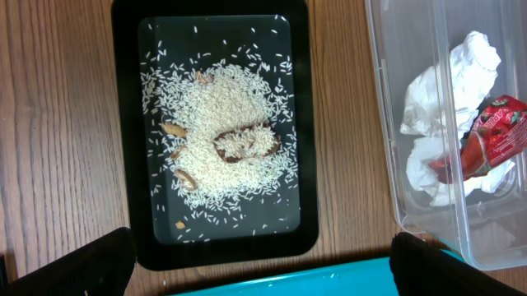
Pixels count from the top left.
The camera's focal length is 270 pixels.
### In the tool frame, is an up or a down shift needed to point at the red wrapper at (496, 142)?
Move the gripper down.

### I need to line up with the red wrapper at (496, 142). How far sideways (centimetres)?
26.5 cm to the right, approximately.

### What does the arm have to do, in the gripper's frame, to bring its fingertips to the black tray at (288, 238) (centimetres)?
You'd move 2.8 cm to the right, 15.9 cm down and 16.5 cm forward.

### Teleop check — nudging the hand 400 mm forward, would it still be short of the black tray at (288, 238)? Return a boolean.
false

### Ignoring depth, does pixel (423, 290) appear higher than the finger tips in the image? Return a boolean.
False.

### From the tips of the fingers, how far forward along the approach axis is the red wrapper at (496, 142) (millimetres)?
Approximately 204 mm.

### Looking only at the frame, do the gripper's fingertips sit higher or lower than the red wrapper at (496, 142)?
In the frame, the gripper's fingertips appear lower than the red wrapper at (496, 142).

